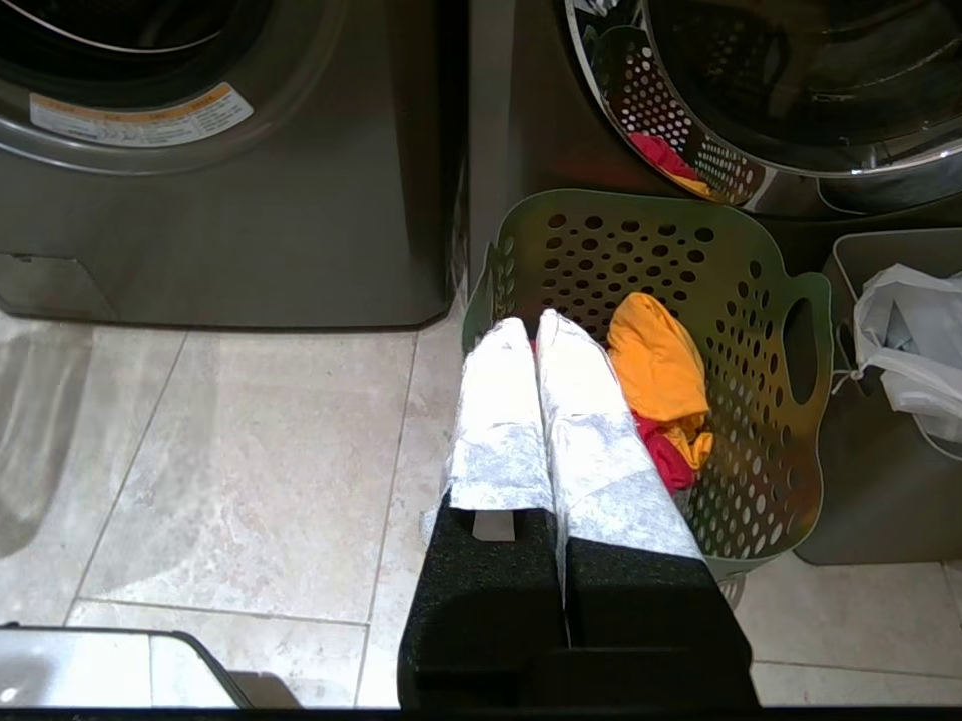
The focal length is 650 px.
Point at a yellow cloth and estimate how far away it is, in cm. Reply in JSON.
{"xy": [657, 358], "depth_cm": 72.8}
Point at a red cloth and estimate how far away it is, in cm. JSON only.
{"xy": [657, 151], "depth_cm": 62.3}
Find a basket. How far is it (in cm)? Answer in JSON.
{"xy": [590, 246], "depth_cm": 71.5}
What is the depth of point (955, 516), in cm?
64.8
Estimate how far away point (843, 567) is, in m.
0.781
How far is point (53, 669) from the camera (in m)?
0.459
